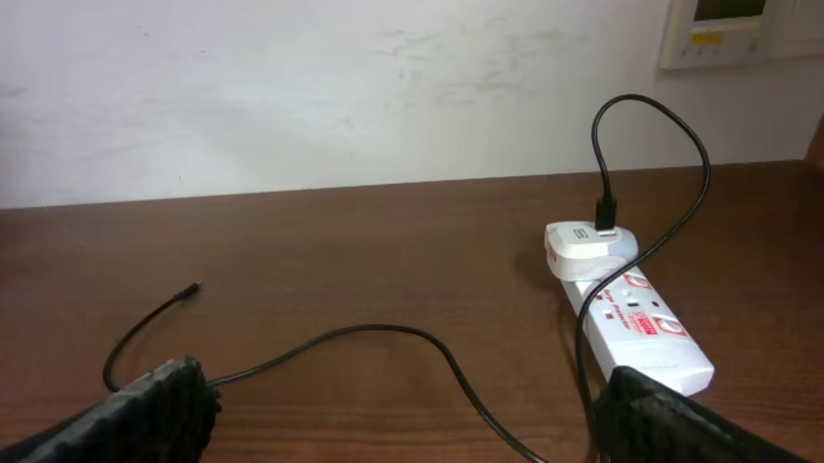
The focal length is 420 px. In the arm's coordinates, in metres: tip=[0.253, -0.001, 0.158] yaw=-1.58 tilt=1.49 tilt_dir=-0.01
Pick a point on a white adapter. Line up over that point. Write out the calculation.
White adapter: pixel (586, 248)
Where the gripper would land: below the picture
Gap right in the picture ≈ 0.138 m
Gap up in the picture ≈ 0.228 m
Picture right, in the arm's axes = (cos(yaw), sin(yaw)) = (cos(-1.58), sin(-1.58)) = (-0.009, -1.000)
Picture up, in the arm's axes = (-sin(yaw), cos(yaw)) = (1.000, -0.009)
Move = gap right · picture right + gap up · picture up = 0.138 · (-0.009, -1.000) + 0.228 · (1.000, -0.009) = (0.227, -0.140) m
Target = tip + move = (0.253, -0.001) + (0.227, -0.140) = (0.480, -0.141) m
Length of the move = √(0.227² + (-0.140)²) = 0.267 m
Lined up before moving (within 0.02 m)? 0.267 ≥ 0.02, so no
